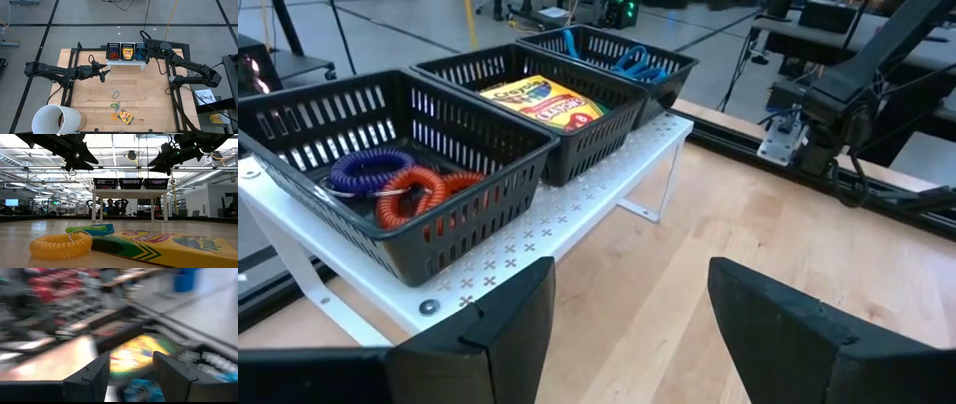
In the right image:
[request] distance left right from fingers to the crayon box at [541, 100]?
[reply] left: 5.8 cm
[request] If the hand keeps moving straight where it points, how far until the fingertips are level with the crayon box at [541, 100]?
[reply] 20.4 cm
